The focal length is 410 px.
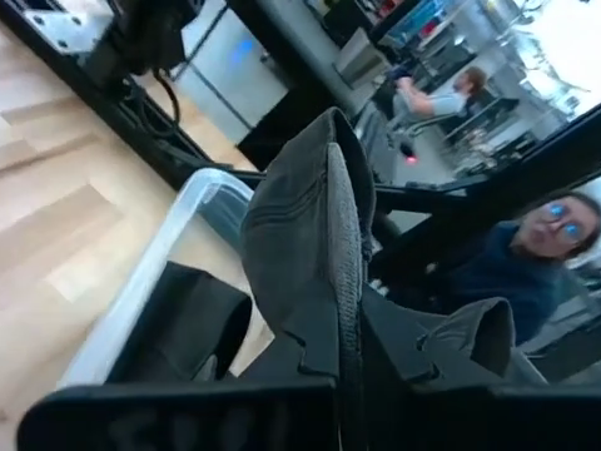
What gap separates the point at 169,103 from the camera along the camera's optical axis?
54.1cm

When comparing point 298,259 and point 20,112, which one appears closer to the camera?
point 298,259

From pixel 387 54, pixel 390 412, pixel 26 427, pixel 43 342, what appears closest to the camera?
pixel 26 427

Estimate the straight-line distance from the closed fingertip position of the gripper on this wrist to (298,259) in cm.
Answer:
2.2

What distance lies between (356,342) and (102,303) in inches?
11.79

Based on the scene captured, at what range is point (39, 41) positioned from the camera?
0.425 m

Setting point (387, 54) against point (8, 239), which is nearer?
point (8, 239)

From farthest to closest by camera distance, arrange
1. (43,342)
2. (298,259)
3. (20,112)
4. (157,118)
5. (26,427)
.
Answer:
(157,118)
(20,112)
(43,342)
(298,259)
(26,427)

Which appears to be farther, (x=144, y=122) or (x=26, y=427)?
(x=144, y=122)

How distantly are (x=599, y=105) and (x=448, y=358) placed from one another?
33.4 cm

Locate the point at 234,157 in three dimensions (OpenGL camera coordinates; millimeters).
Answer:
(-101, 105, -629)

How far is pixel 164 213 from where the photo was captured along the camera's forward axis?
449mm

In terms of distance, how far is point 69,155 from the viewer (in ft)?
1.282

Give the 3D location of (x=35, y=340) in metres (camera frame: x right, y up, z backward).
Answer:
(-0.181, -0.078, -0.279)

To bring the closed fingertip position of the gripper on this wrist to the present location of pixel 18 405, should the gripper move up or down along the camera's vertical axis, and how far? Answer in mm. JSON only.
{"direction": "down", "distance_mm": 91}

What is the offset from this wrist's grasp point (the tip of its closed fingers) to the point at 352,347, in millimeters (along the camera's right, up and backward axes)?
(-1, -8, 18)

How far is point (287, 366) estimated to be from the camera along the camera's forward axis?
0.063 m

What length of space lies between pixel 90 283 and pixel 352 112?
55.3 cm

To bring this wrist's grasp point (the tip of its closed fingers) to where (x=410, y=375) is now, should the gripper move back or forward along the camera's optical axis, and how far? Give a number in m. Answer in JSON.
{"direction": "back", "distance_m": 0.048}

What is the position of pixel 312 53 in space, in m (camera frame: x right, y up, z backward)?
(0.022, 0.312, -0.737)

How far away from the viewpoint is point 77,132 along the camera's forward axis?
1.363 feet

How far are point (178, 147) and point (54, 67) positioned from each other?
5.91 inches

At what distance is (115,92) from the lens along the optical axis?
453mm

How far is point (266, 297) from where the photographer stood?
0.133 meters

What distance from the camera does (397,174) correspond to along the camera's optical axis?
0.976m

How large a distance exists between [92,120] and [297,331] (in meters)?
0.448

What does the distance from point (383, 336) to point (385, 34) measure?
68.9cm
